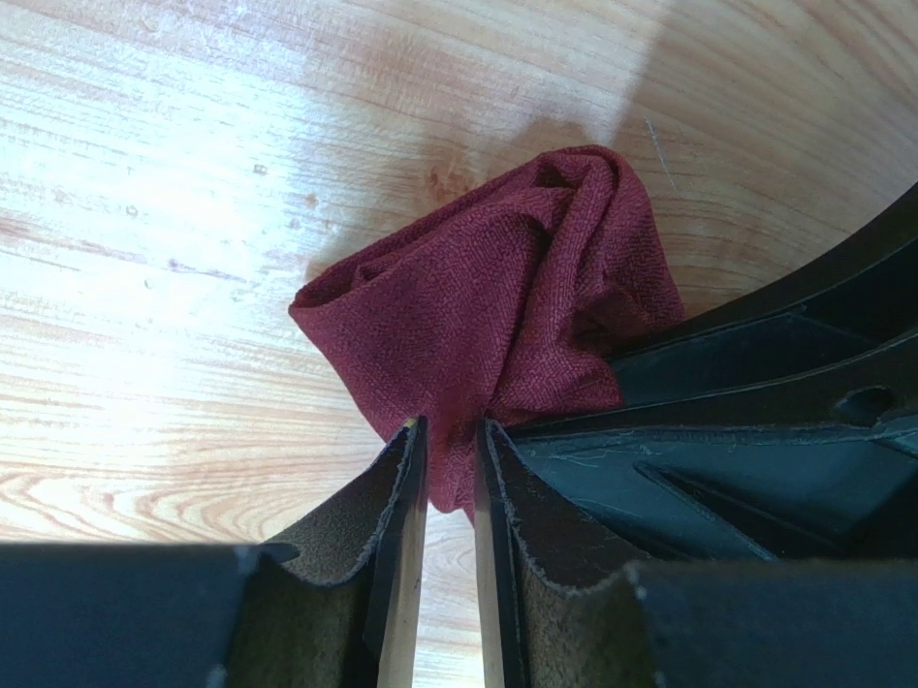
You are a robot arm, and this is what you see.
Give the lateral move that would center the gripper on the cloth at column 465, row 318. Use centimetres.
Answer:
0.3cm to the right
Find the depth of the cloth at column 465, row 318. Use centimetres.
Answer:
14.3cm
